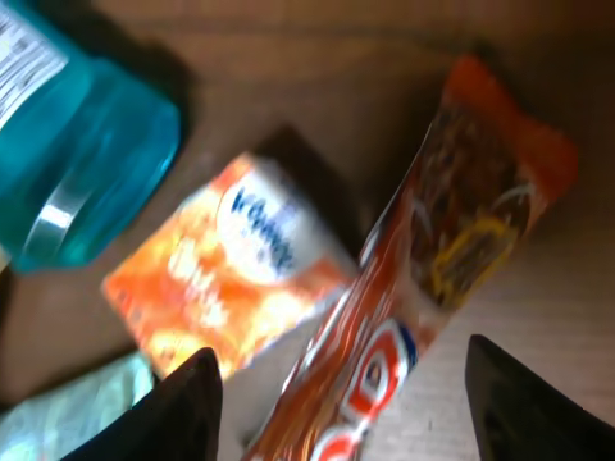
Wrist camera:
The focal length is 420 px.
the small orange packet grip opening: 0.053 m
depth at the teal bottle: 0.134 m
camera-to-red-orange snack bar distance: 0.113 m
